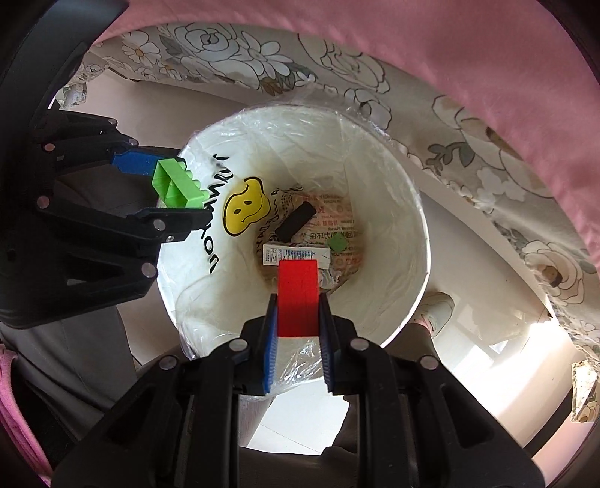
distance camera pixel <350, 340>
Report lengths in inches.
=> 3.1 inches
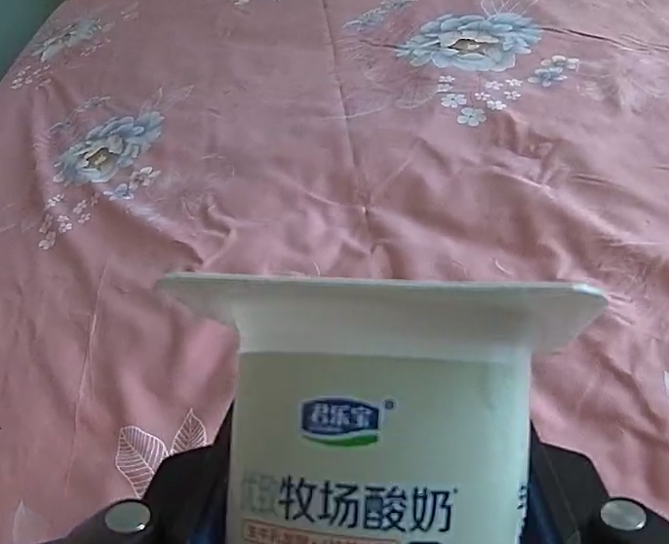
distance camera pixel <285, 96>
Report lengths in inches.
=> 34.8 inches
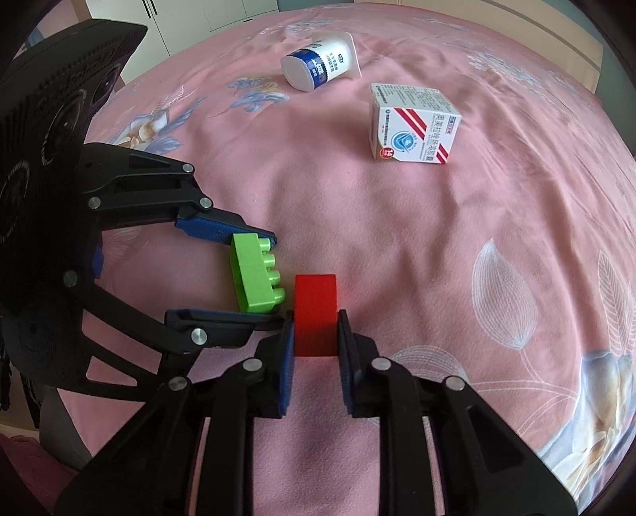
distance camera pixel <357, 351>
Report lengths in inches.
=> 3.3 inches
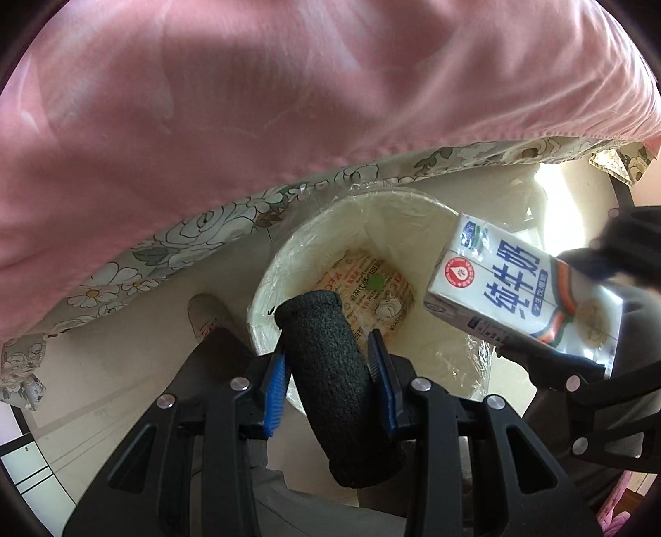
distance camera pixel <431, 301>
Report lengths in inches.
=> 4.3 inches
